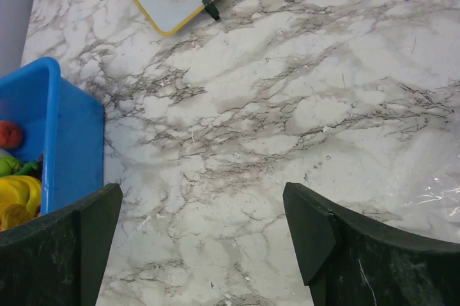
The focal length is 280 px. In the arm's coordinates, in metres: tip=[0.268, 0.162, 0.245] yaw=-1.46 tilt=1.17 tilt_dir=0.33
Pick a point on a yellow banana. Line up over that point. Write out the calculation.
Yellow banana: pixel (1, 190)
Where the gripper would land: (293, 206)
Error right in the picture ≈ -0.426 m
Error up in the picture ≈ 0.034 m
Picture right, in the arm's axes = (cos(yaw), sin(yaw)) = (cos(-1.46), sin(-1.46)) = (0.111, -0.994)
Picture up, in the arm's axes = (-sin(yaw), cos(yaw)) = (0.994, 0.111)
Move = error right · picture right + error up · picture up = -0.426 · (0.111, -0.994) + 0.034 · (0.994, 0.111) = (-0.013, 0.427) m
New position = tip + move = (0.268, 0.162) + (-0.013, 0.427) = (0.255, 0.589) m
Length of the move = √((-0.013)² + 0.427²) = 0.427 m
Lined up to begin with (within 0.02 m)? 0.427 ≥ 0.02, so no
